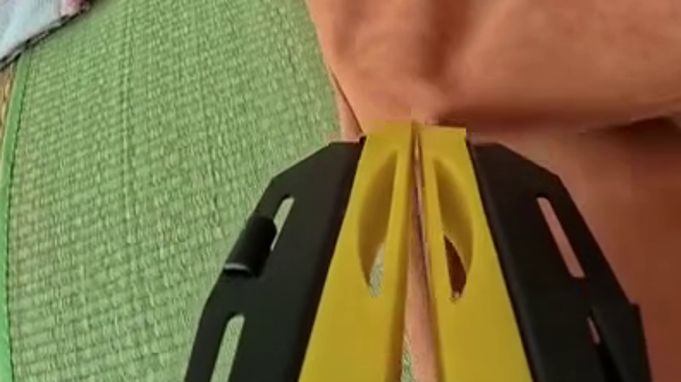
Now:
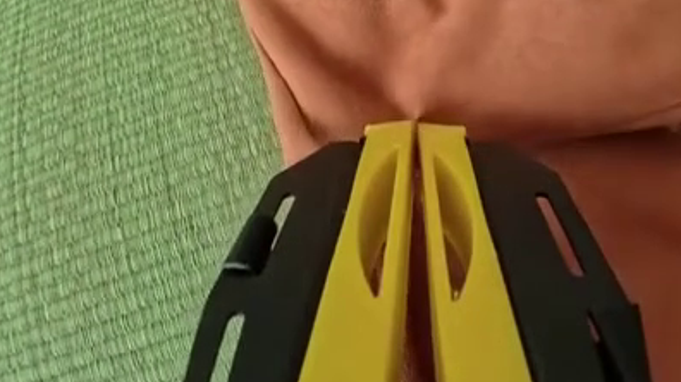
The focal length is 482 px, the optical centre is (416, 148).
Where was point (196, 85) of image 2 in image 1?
[283, 114]
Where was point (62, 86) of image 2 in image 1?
[167, 118]
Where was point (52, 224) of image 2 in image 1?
[159, 227]
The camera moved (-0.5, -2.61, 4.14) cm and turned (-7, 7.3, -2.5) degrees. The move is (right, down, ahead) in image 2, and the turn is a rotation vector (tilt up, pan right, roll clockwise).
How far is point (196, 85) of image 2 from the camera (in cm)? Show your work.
Match in image 1: (283, 114)
Lens distortion: too large to triangulate
Depth by eye ~ 21.0 cm
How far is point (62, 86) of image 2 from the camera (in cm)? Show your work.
Match in image 1: (167, 118)
Lens distortion: too large to triangulate
Depth by eye ~ 20.3 cm
